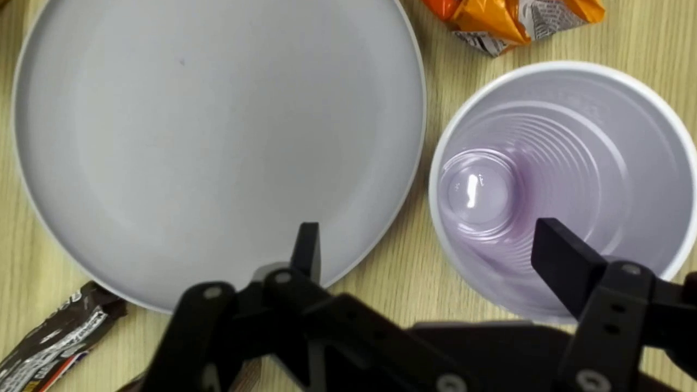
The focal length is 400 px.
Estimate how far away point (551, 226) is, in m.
0.144
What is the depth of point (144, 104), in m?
0.266
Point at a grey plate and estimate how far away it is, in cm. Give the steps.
Position in the image: (217, 136)
Edge pixels: (18, 156), (420, 156)
Apparent size = 420 - 18 = 402 px
Real size ~ 25.7 cm
Distance = focal length * real size / apparent size = 400 * 25.7 / 402 = 25.6 cm
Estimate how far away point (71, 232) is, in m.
0.258
